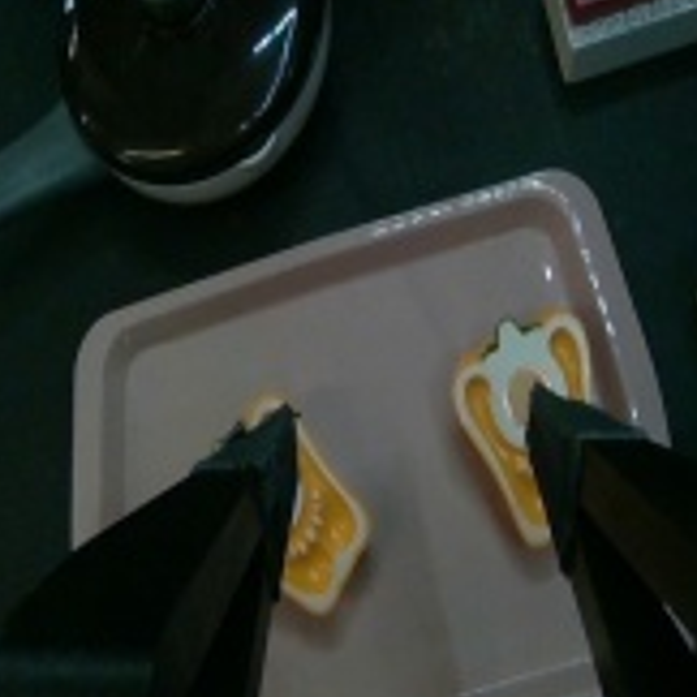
Find the depth of the pink tray at pixel <389, 277>. Report lengths in cm. Format: JSON
=> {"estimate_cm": 27.4}
How much farther from the viewer is the surface at <501, 135> than the surface at <195, 561>, in cm? Format: JSON
=> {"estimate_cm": 19.0}
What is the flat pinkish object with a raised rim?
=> A tray
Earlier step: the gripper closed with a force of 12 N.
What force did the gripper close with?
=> The gripper closed with a force of 12 N.
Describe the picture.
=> A dark gripper reaches over a pale pink tray holding two orange toy-like pieces with cream edges, with a dark-topped, handled pan-like object behind it on a dark surface.
